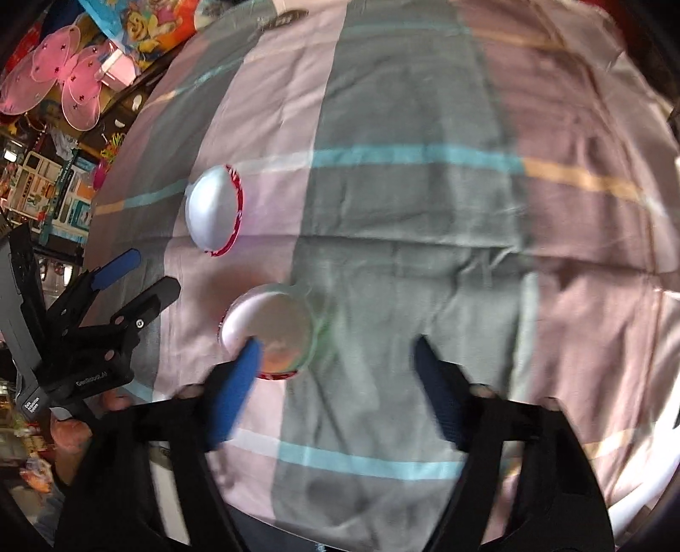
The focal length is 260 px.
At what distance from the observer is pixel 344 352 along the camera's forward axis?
0.488 feet

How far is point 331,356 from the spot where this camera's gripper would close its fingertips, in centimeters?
2.5

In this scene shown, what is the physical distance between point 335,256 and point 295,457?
139mm

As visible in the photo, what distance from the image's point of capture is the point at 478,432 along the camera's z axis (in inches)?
2.15

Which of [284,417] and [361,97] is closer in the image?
[284,417]

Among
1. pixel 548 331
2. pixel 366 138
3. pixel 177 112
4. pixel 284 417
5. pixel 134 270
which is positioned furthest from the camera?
pixel 177 112

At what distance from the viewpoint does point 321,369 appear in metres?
0.15

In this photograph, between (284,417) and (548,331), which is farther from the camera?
(284,417)

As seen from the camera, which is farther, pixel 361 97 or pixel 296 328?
pixel 361 97

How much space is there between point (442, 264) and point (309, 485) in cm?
17.1

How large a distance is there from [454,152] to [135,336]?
0.776 feet

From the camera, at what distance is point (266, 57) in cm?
23.5

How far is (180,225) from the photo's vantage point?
20.8cm

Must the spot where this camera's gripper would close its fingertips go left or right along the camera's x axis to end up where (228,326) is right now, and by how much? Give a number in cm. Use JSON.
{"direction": "left", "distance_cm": 7.1}

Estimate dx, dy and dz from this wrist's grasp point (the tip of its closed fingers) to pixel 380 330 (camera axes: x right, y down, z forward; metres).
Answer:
(0.024, -0.004, 0.016)

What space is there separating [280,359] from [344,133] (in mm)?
166

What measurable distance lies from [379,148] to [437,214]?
0.06 metres

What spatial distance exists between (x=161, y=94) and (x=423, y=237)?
0.51 meters

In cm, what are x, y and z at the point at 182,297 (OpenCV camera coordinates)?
(-12.8, 2.0, 19.2)

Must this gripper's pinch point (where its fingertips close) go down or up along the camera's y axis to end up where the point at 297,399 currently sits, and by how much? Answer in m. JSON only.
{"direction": "down", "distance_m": 0.043}

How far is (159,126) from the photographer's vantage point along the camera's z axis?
28.0 centimetres

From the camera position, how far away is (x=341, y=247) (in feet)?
0.53

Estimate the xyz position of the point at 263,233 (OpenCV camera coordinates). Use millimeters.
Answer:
(-51, -28, 179)

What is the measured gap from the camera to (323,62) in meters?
0.20

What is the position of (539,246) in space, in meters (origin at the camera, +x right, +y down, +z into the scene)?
(0.129, -0.017, 0.128)

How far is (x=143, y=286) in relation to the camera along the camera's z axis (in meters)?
0.21

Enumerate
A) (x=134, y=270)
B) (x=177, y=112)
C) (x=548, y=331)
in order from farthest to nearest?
(x=177, y=112) > (x=134, y=270) > (x=548, y=331)
